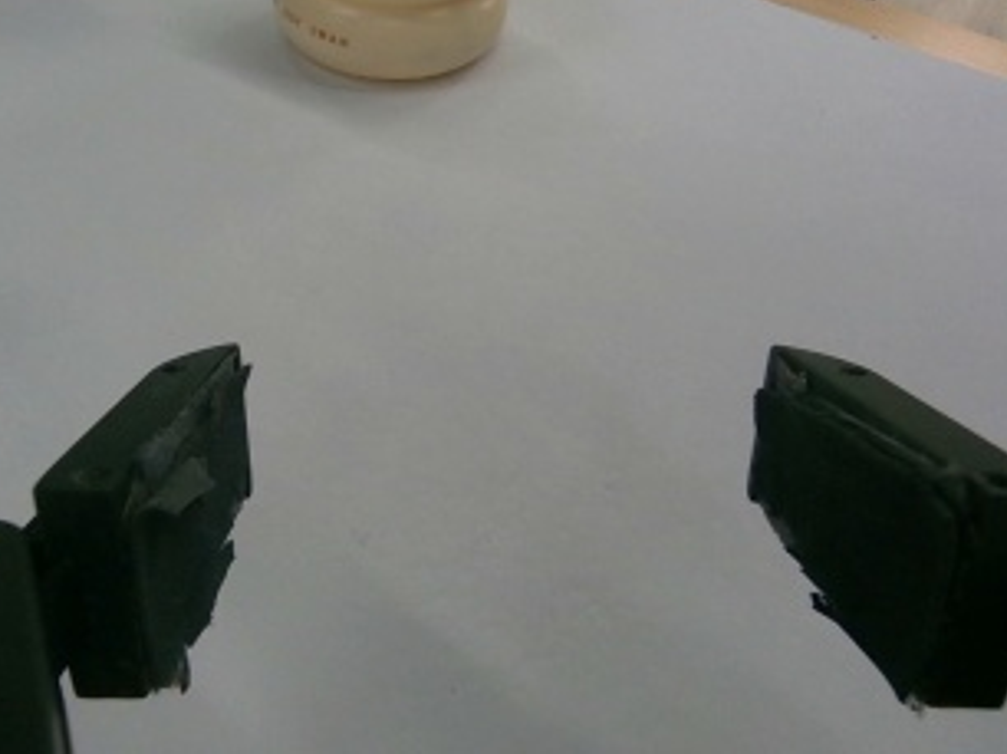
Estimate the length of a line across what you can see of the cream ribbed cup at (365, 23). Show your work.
Real size ~ 9.2 cm
Endpoints: (281, 23), (501, 23)
Size in pixels = 501 - 281 = 220 px
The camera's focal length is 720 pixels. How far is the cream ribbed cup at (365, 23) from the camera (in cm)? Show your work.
Distance = focal length * real size / size in pixels = 720 * 9.2 / 220 = 30.1 cm
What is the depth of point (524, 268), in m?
0.238
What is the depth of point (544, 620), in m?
0.167
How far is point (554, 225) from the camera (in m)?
0.252
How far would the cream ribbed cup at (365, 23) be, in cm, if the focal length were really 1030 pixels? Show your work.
Distance = focal length * real size / size in pixels = 1030 * 9.2 / 220 = 43.1 cm
